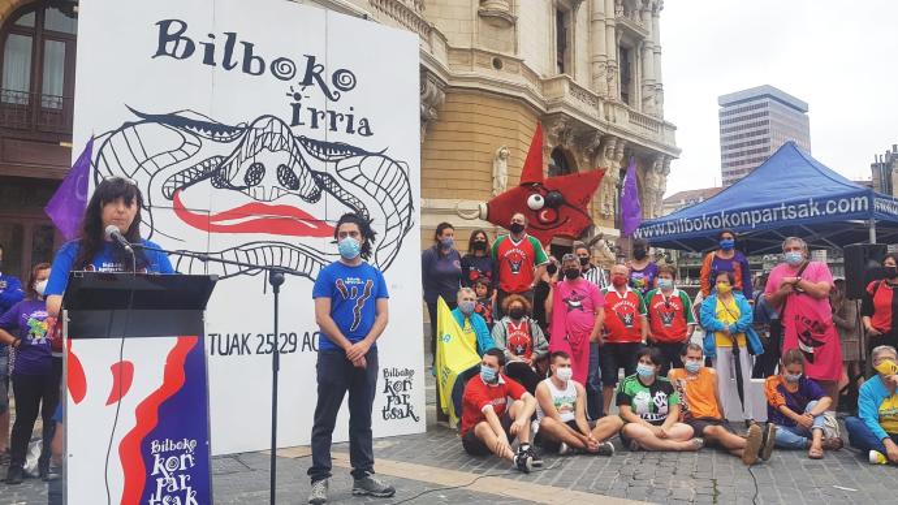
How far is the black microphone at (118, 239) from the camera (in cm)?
319.9
